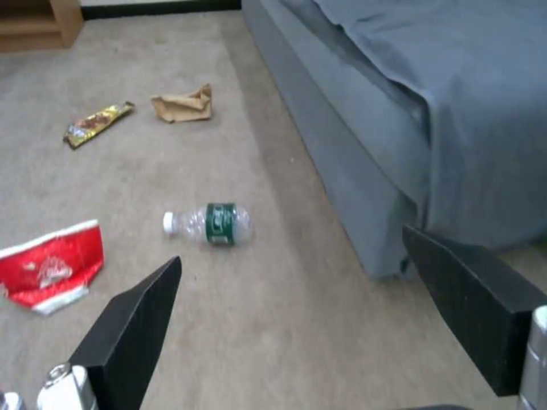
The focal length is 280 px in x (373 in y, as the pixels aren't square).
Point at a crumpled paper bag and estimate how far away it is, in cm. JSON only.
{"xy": [184, 103], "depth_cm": 83.0}
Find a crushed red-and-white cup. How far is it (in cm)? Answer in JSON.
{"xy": [51, 268], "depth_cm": 46.9}
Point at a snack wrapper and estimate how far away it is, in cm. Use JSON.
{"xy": [97, 122], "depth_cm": 81.5}
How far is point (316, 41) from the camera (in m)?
0.56
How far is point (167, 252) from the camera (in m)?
0.56
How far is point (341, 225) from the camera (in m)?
0.61
